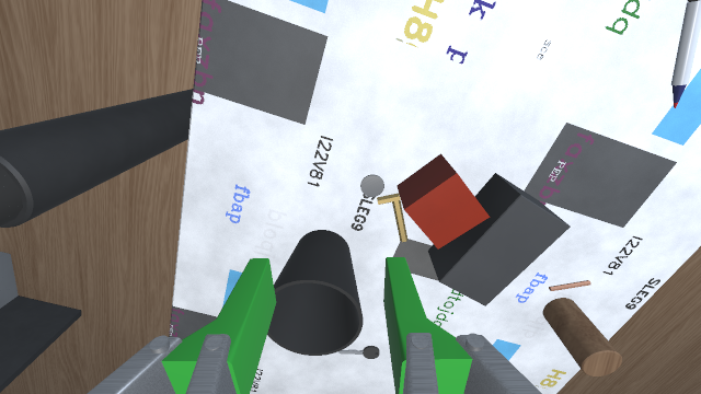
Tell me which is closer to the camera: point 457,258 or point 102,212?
point 457,258

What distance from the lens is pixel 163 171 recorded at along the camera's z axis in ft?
4.173

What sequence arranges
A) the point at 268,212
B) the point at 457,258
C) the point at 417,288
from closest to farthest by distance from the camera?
the point at 457,258, the point at 268,212, the point at 417,288

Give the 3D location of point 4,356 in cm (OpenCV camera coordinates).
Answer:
(-150.2, 69.3, 133.5)

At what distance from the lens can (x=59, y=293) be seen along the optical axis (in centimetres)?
156.9

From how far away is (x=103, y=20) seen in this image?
41.02 inches

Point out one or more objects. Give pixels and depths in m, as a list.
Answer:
- pen [686,48]: 0.239 m
- cube [440,201]: 0.252 m
- cup [317,305]: 0.310 m
- box [497,242]: 0.267 m
- hex key [397,212]: 0.307 m
- coin [372,185]: 0.301 m

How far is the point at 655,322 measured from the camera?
5.162 feet

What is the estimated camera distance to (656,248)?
32.8cm

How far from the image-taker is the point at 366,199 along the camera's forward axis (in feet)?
1.016

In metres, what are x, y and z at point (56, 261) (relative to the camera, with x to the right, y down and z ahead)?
(-1.418, 0.309, 1.480)

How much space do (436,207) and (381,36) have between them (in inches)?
5.74

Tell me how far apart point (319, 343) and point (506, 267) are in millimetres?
183

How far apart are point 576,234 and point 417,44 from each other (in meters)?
0.256

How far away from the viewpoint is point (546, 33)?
244mm

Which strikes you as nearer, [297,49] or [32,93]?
[297,49]

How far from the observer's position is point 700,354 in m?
1.664

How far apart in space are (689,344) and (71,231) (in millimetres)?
3153
